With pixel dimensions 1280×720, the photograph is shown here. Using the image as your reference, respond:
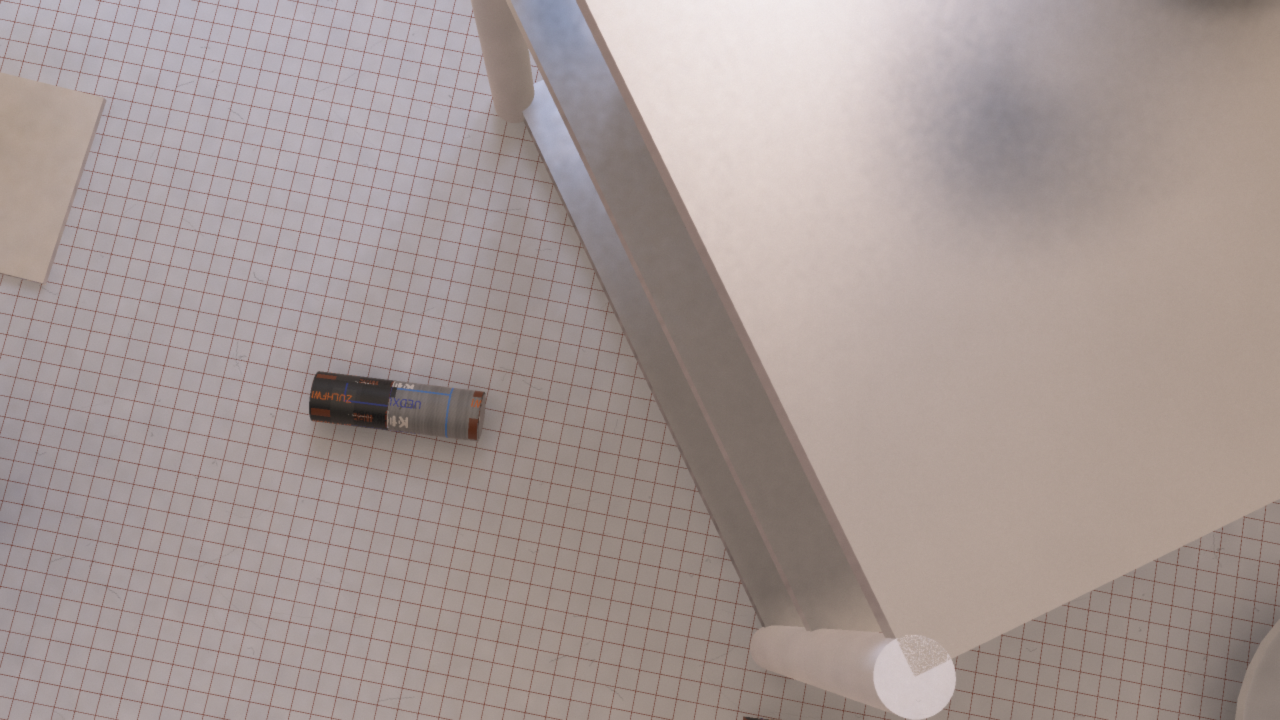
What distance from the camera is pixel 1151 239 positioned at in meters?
0.336

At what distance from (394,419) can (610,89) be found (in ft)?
0.594

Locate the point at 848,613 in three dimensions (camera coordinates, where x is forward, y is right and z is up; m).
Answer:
(0.451, 0.066, -0.080)

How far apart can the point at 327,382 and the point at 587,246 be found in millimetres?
122

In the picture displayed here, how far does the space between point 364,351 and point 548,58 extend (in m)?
0.183

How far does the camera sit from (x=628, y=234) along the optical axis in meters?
0.470

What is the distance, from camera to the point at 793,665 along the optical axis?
0.455 m

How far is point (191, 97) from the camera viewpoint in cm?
62.7

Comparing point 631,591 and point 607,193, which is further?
point 631,591

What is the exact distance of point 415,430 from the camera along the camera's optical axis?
589mm

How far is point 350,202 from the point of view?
620mm

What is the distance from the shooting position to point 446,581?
1.946 feet

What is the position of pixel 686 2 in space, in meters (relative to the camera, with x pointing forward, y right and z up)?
(0.344, 0.011, 0.086)

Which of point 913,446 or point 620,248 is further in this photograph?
point 620,248

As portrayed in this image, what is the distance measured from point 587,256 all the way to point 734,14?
0.921 feet

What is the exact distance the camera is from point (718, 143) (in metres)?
0.338

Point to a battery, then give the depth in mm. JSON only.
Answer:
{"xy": [397, 406], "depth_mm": 584}

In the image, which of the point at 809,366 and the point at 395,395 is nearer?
the point at 809,366
